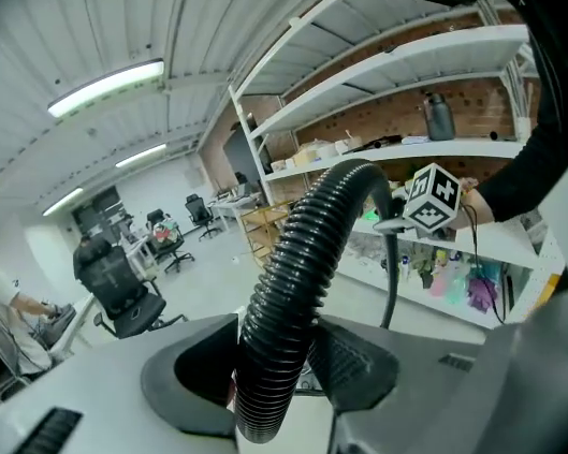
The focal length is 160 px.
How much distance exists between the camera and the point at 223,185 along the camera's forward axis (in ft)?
14.66

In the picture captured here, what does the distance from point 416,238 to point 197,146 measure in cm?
597.4

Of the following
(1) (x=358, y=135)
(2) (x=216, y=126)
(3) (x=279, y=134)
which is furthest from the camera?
(2) (x=216, y=126)

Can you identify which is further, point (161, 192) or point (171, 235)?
point (161, 192)

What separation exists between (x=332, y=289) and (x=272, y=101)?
2340 mm

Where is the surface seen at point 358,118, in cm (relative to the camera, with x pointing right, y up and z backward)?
(66.6, 97.0, -125.8)

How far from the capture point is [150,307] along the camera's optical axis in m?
1.03

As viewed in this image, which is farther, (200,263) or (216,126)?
(216,126)

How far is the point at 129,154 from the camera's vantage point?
275.1cm

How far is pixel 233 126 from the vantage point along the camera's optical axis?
1987 millimetres

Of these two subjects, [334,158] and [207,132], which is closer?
[334,158]

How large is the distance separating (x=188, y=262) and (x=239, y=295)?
1864 mm

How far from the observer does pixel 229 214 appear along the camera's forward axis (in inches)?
195.26

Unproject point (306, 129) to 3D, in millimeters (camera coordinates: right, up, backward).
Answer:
(264, 1109, -1705)

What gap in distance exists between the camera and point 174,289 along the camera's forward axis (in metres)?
2.07

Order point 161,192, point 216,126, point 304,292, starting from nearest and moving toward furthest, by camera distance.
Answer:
point 304,292, point 216,126, point 161,192

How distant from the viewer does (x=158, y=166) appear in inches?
171.70

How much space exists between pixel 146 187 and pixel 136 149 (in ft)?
5.65

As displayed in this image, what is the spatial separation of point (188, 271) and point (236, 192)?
188.3cm

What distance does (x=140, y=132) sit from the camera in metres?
2.52

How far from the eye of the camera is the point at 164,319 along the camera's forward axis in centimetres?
147.6

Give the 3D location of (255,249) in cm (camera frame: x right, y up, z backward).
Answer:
(-38.1, -29.7, -210.2)

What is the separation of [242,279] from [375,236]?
5.128ft
